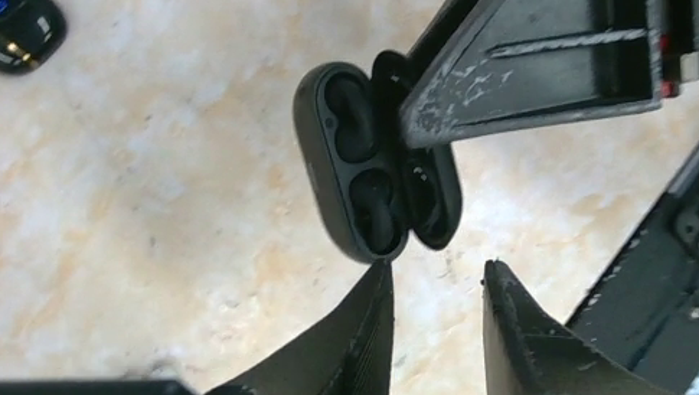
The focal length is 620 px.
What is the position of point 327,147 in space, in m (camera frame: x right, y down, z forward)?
(-0.006, -0.015, 0.194)

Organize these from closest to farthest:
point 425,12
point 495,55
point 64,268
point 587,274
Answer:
1. point 495,55
2. point 64,268
3. point 425,12
4. point 587,274

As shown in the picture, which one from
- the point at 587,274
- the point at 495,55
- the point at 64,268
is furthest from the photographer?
the point at 587,274

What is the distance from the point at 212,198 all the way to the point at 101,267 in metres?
0.064

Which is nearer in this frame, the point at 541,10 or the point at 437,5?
the point at 541,10

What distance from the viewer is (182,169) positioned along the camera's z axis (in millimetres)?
346

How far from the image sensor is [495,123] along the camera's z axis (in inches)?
7.30

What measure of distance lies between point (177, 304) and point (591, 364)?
11.50 inches

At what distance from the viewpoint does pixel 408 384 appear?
38.3cm

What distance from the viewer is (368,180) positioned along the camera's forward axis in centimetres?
19.8

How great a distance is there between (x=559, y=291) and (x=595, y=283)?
1.32 inches

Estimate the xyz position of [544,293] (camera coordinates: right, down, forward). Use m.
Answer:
(0.132, 0.065, 0.409)

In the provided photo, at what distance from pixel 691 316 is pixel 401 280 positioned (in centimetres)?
23.4

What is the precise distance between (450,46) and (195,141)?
0.657 ft

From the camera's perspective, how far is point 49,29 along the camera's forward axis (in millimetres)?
312

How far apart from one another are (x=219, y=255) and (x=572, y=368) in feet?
0.945

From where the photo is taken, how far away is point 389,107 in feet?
0.650

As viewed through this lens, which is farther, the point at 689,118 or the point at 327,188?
the point at 689,118

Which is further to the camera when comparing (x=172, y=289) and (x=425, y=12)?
(x=425, y=12)

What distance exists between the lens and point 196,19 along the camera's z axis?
34.7 cm

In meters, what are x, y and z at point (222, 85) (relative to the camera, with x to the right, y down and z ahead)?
(-0.067, -0.061, 0.351)

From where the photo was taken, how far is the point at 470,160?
39.2 cm

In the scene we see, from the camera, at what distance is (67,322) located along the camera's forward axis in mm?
333
